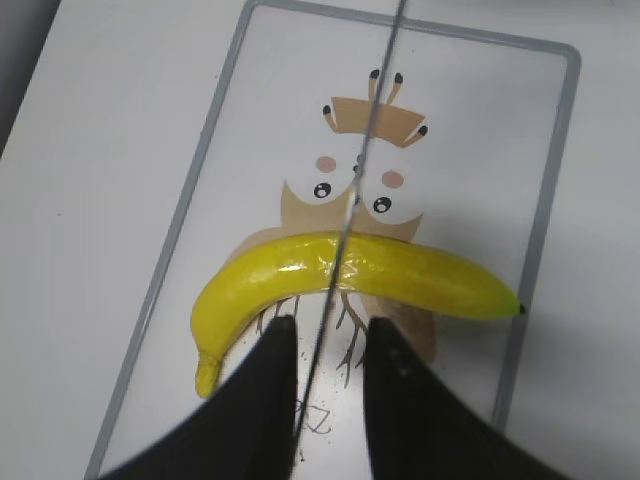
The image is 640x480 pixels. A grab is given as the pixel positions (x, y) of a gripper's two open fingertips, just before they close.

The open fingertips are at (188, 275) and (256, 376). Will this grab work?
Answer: No

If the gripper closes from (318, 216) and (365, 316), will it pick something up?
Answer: Yes

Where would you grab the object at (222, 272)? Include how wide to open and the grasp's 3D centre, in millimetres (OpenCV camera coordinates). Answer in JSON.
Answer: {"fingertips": [[313, 214], [341, 315]], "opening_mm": 61, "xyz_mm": [3, 22, 286]}

